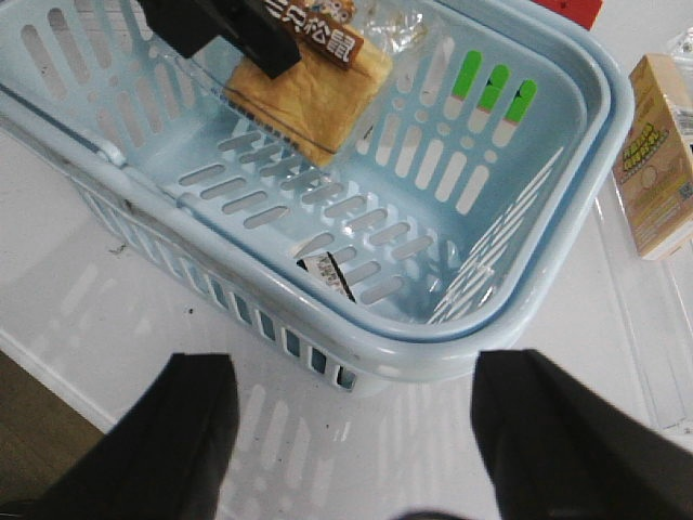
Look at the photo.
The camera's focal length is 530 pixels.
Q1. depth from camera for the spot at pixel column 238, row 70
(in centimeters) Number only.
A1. 31.6

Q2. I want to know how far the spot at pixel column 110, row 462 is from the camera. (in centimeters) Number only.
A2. 8.0

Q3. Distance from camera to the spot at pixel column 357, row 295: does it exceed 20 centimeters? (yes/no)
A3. Yes

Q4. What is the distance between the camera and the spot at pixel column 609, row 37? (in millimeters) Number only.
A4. 599

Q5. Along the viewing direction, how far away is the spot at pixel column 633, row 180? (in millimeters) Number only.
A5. 458

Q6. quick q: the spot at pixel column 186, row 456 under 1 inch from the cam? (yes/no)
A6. No

